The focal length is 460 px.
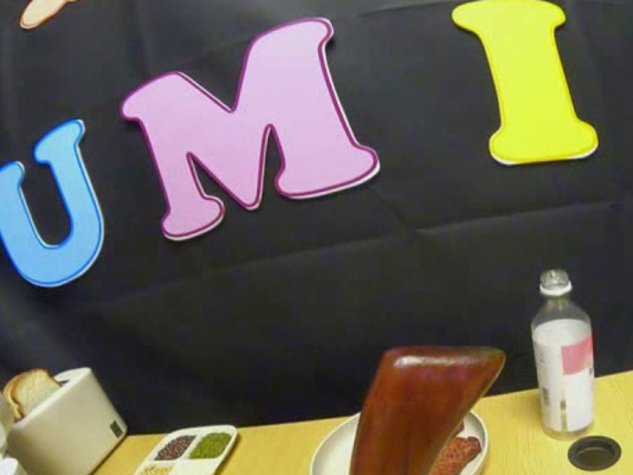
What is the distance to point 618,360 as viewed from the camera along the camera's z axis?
1.820 feet

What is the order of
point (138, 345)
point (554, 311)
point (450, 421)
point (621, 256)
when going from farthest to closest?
point (138, 345) > point (621, 256) > point (554, 311) > point (450, 421)

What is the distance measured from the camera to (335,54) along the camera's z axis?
0.598 m

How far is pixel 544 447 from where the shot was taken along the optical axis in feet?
1.164

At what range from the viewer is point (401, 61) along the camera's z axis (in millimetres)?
580

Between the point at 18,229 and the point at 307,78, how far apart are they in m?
0.647

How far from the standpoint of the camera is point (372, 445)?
0.091 meters

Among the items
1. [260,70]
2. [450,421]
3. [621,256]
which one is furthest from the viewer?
[260,70]

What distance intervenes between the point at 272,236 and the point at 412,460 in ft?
1.912

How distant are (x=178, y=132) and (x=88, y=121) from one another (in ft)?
0.669

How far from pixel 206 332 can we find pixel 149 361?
15.5 centimetres

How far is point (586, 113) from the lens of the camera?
526mm

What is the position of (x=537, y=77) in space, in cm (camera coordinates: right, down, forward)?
(29.0, -27.9, 53.7)

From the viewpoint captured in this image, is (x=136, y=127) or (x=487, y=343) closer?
(x=487, y=343)

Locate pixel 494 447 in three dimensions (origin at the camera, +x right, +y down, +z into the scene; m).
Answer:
(0.185, 0.244, 0.386)

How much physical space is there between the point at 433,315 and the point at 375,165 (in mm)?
259

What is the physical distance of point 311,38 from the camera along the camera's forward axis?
600 mm

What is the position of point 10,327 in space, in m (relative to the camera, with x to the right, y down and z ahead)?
(-0.682, 0.162, 0.788)

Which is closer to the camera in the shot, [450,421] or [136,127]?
[450,421]

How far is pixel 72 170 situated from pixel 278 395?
59.7 cm

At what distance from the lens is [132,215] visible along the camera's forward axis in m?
0.711

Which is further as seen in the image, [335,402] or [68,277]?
[68,277]

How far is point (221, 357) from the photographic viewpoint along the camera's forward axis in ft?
2.359
